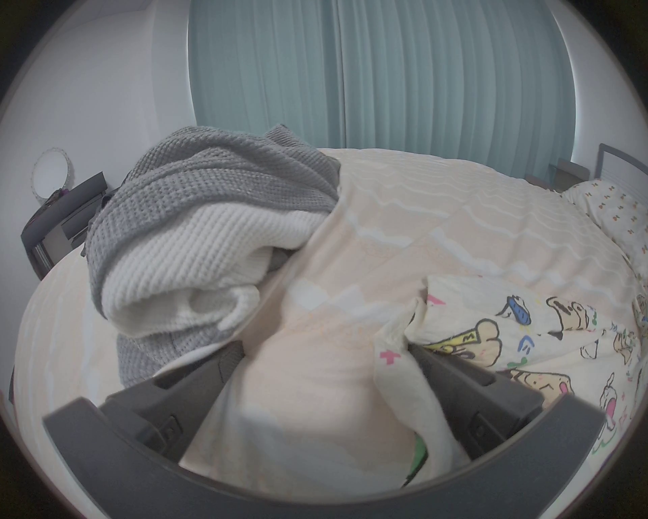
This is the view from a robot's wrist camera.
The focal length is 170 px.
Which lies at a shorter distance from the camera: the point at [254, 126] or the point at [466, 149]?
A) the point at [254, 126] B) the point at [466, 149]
B
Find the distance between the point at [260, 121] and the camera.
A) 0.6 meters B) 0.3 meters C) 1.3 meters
C
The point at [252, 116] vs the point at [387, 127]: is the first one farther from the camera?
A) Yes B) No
A
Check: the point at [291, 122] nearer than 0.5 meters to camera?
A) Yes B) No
B
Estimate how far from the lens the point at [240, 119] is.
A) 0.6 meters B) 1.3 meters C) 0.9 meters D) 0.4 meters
B
